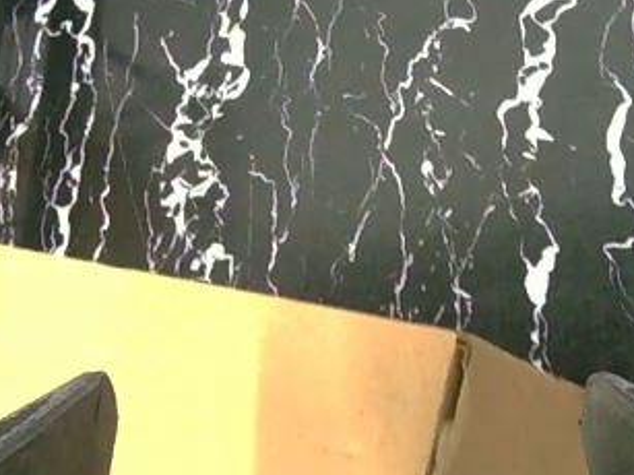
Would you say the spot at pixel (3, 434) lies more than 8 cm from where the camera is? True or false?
True.

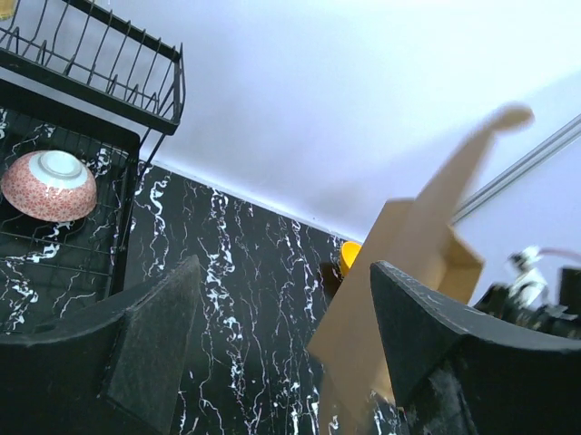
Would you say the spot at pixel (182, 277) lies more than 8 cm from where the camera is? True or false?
True.

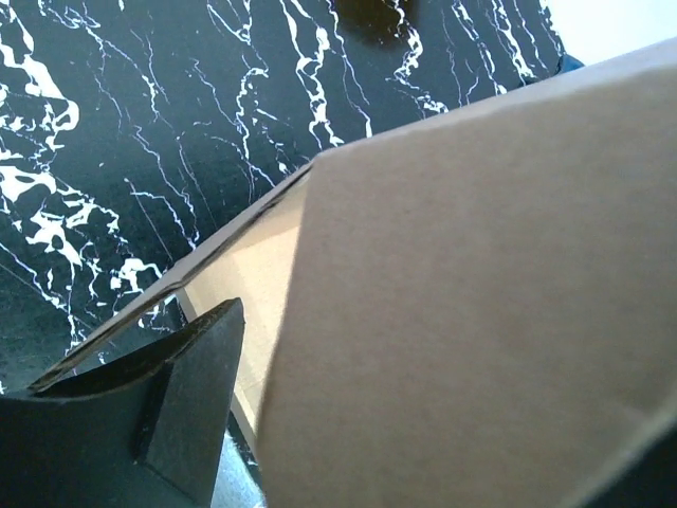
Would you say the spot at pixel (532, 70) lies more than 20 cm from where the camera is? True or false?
True.

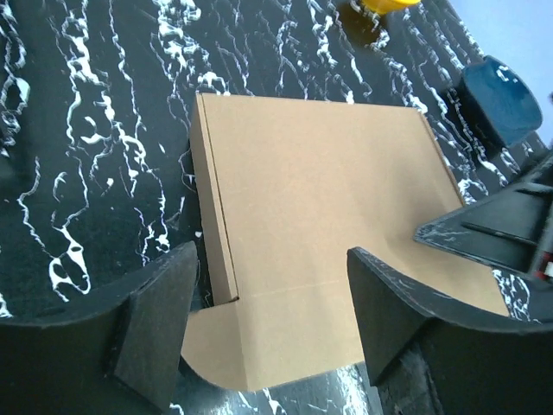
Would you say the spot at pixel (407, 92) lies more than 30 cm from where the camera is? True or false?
True.

